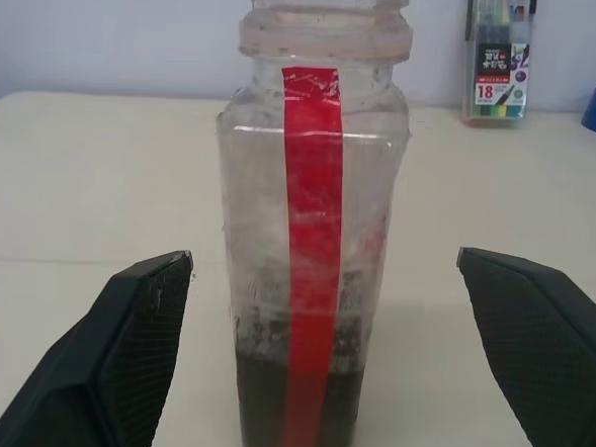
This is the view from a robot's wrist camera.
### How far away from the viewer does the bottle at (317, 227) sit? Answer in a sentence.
The bottle at (317, 227) appears at a camera distance of 9.9 centimeters.

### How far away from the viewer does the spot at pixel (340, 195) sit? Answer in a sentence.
The spot at pixel (340, 195) appears at a camera distance of 9.5 centimeters.

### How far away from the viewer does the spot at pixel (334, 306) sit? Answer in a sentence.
The spot at pixel (334, 306) appears at a camera distance of 11.2 centimeters.

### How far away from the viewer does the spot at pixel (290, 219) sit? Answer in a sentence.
The spot at pixel (290, 219) appears at a camera distance of 9.9 centimeters.

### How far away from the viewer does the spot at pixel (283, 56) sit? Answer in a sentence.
The spot at pixel (283, 56) appears at a camera distance of 9.1 centimeters.

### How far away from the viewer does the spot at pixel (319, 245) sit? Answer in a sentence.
The spot at pixel (319, 245) appears at a camera distance of 10.2 centimeters.

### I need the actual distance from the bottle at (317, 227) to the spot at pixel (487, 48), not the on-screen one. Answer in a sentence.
A string stretched from the bottle at (317, 227) to the spot at pixel (487, 48) would measure 50.4 centimeters.

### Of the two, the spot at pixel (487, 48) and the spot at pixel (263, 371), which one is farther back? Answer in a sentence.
Of the two, the spot at pixel (487, 48) and the spot at pixel (263, 371), the farther is the spot at pixel (487, 48).

